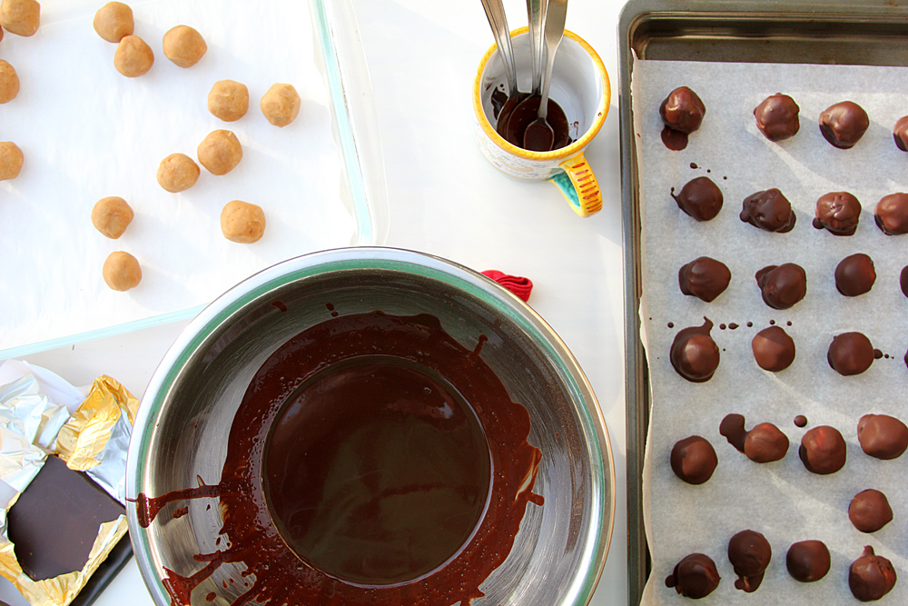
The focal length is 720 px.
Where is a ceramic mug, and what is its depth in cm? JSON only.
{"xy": [575, 104], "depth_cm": 40.6}
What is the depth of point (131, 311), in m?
0.422
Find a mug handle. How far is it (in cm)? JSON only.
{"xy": [579, 185], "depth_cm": 37.4}
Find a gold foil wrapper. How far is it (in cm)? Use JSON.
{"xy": [95, 423], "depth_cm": 40.5}
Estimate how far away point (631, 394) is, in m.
0.396
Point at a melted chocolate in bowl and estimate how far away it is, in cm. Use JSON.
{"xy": [377, 471], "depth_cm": 37.2}
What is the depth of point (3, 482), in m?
0.411
